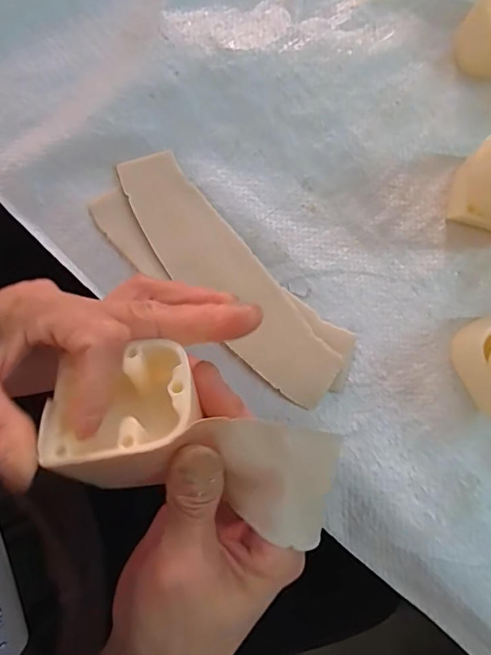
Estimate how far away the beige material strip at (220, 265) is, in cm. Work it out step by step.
Edges: (116, 166), (334, 385)
True span: about 18.9 cm
Apparent span = sqrt((334 - 116)^2 + (385 - 166)^2) = 309 px
Focal length: about 490 px
Distance = focal length * true span / apparent span = 490 * 18.9 / 309 = 30.0 cm
